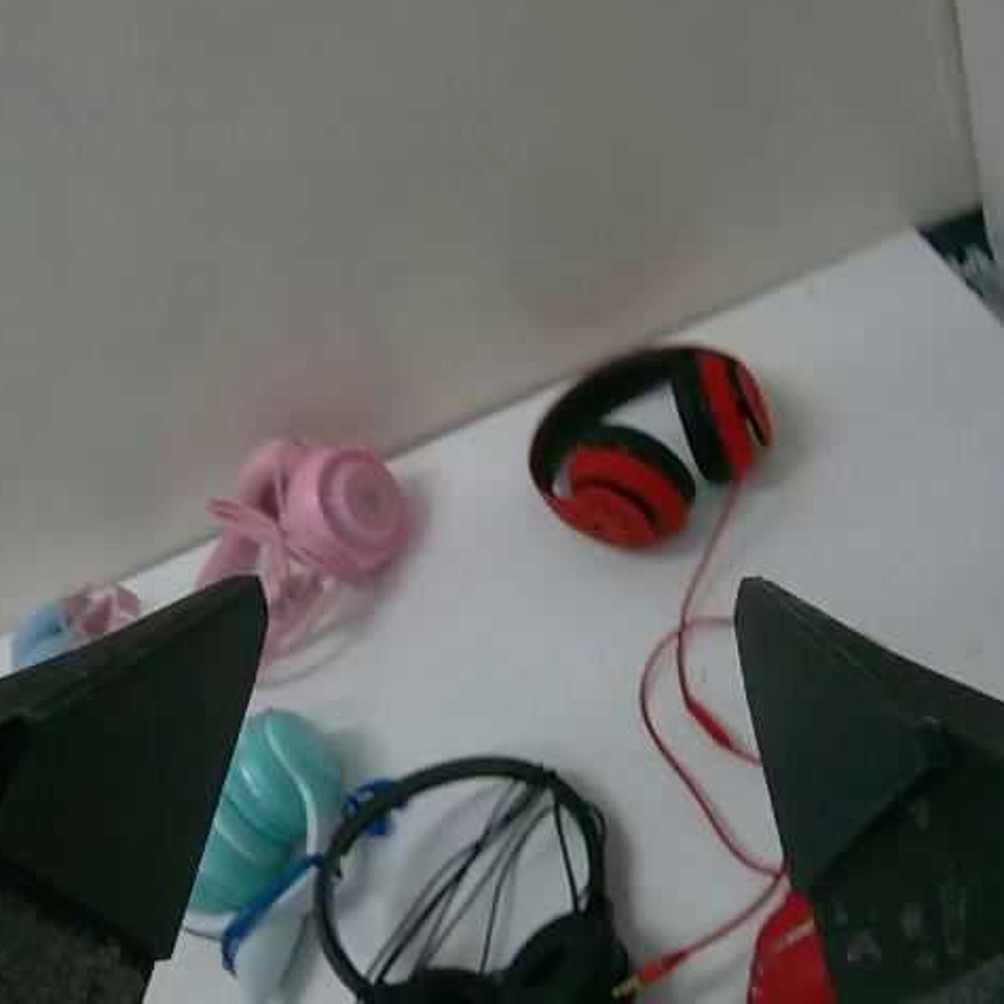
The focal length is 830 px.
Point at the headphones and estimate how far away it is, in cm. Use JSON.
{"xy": [628, 487], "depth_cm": 53.1}
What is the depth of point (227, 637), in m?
0.131
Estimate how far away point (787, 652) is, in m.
0.120
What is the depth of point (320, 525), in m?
0.634
